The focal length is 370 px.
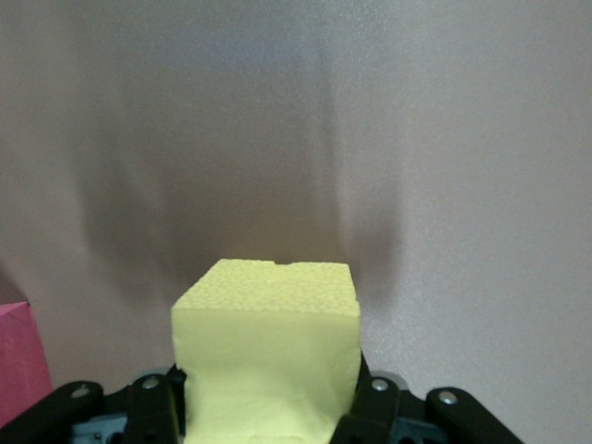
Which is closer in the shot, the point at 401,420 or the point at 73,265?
the point at 401,420

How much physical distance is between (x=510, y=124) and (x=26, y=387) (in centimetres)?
24.9

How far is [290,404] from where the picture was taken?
0.374 feet

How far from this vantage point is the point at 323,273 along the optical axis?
0.498 feet

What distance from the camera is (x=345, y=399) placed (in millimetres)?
114

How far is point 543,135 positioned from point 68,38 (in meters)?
0.207

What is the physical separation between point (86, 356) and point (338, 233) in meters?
0.140

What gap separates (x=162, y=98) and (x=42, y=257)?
9.6 cm

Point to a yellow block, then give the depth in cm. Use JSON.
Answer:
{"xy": [267, 357], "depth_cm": 11.2}

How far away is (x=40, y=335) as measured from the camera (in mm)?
182

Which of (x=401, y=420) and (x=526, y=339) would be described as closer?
(x=401, y=420)

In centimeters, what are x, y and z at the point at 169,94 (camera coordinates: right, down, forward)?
(-5.5, -5.5, 15.9)

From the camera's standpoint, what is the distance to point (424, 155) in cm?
15.6

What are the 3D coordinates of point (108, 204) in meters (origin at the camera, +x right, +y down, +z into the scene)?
(-0.086, -0.008, 0.169)

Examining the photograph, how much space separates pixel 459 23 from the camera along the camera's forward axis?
14.7 cm

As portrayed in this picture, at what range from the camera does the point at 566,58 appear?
147 millimetres

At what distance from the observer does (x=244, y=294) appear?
12.4 centimetres

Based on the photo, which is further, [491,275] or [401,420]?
[491,275]
